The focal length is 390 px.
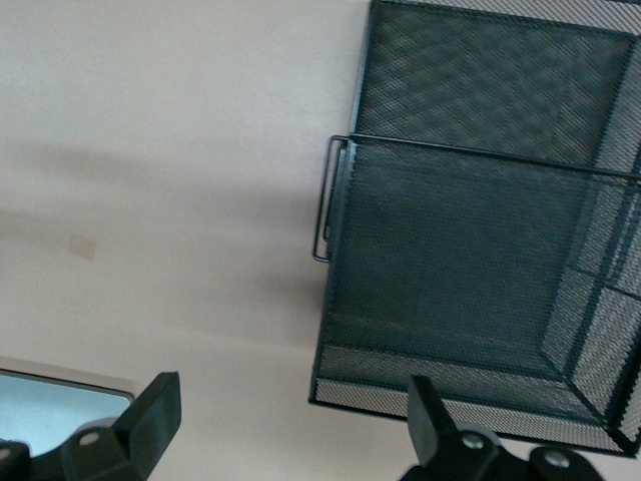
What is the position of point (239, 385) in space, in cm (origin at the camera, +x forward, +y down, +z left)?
(46.6, 17.3, 10.0)

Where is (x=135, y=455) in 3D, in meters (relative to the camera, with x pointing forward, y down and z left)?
(0.115, 0.064, 0.056)

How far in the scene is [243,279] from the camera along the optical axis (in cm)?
43.6

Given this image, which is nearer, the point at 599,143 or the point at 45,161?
the point at 599,143

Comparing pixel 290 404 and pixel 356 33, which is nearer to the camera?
pixel 356 33

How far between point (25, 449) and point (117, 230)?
0.36m

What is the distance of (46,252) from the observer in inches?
17.42

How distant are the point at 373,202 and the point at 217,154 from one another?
171mm

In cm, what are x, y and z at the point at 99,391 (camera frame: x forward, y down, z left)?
(47.6, 18.5, 27.7)

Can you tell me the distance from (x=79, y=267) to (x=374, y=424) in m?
0.39

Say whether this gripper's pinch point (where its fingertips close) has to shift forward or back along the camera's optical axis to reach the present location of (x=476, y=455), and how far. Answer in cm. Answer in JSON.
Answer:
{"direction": "back", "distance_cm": 6.5}

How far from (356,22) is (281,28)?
7.2 cm

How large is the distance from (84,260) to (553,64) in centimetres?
53.5

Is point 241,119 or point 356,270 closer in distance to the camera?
point 241,119

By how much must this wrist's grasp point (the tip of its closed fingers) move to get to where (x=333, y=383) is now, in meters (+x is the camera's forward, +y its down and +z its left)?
(0.143, 0.052, -0.019)

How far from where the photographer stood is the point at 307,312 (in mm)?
440

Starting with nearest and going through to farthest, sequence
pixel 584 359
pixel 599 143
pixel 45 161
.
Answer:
pixel 584 359 → pixel 599 143 → pixel 45 161

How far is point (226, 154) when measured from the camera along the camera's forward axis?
1.333 feet

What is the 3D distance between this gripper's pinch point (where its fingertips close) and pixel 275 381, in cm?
32.0

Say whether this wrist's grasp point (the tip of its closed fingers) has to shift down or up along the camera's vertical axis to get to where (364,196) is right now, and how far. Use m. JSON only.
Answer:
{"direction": "up", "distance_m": 0.107}

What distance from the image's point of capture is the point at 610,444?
289 millimetres

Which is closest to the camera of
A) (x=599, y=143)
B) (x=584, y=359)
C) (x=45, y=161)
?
(x=584, y=359)

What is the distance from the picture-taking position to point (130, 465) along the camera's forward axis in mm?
90

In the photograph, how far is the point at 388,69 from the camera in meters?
0.38

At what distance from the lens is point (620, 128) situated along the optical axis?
1.163ft

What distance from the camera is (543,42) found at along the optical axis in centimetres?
36.4

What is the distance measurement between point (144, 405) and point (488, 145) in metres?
0.38
